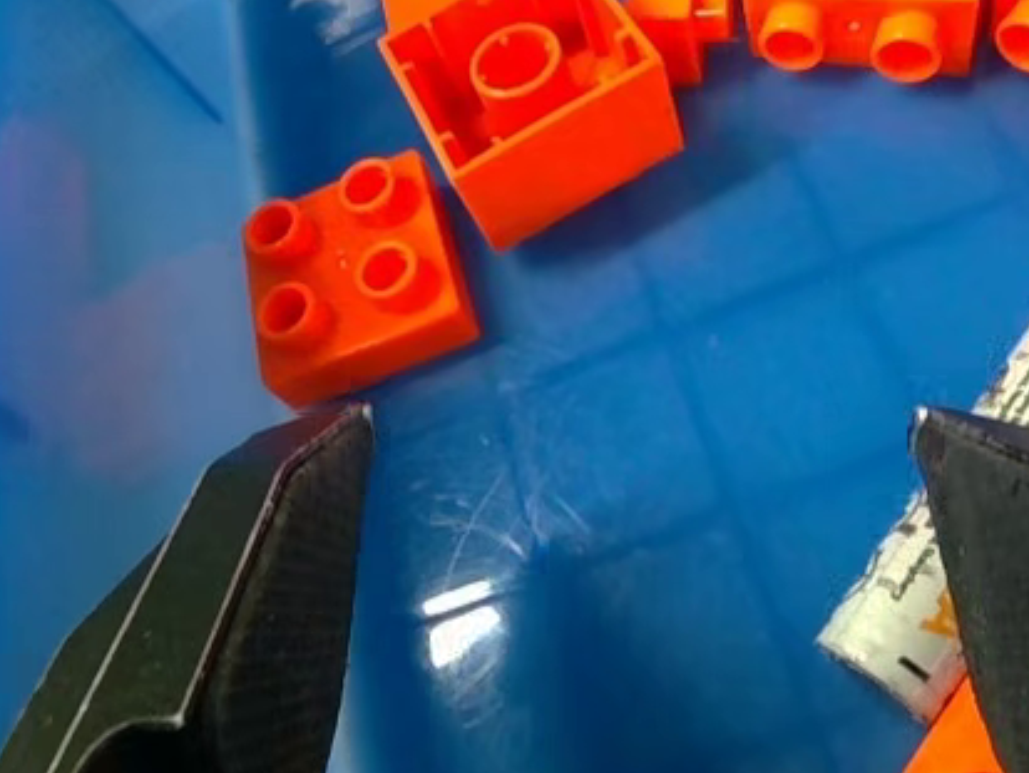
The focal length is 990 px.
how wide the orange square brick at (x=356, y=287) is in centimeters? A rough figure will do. 3
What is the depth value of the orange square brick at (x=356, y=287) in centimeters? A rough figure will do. 14
